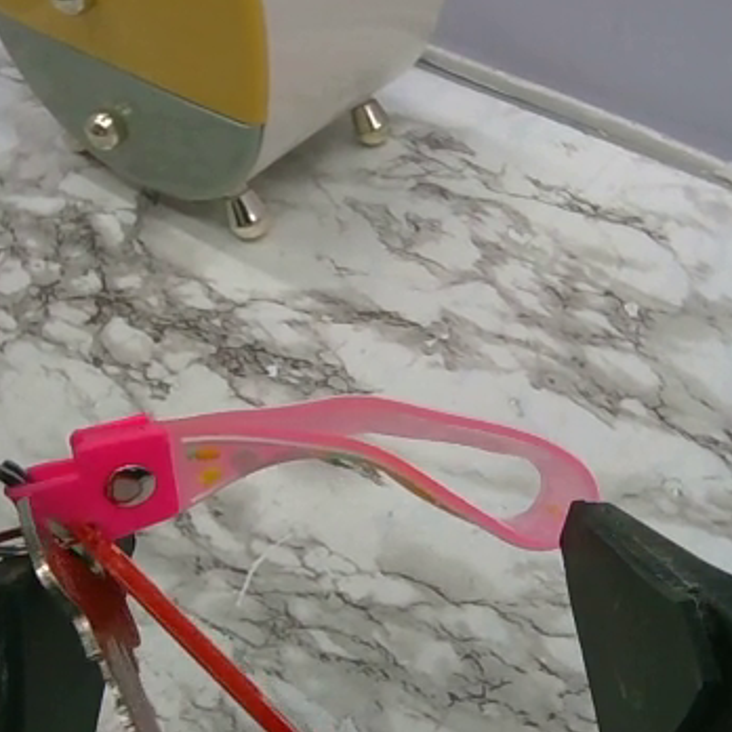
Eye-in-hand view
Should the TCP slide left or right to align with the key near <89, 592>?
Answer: left
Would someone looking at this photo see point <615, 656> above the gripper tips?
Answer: no
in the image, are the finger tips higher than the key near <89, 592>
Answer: yes
